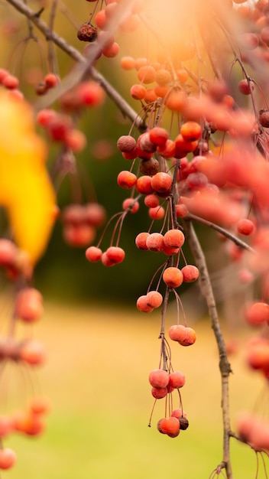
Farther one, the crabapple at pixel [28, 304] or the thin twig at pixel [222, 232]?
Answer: The thin twig is further away.
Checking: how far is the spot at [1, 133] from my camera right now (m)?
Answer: Roughly 0.289 m from the viewpoint.
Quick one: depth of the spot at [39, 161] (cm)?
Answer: The camera is 29.0 cm from the spot at [39, 161].
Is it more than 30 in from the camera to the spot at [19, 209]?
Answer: No.
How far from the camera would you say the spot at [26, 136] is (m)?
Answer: Roughly 0.291 m from the viewpoint.
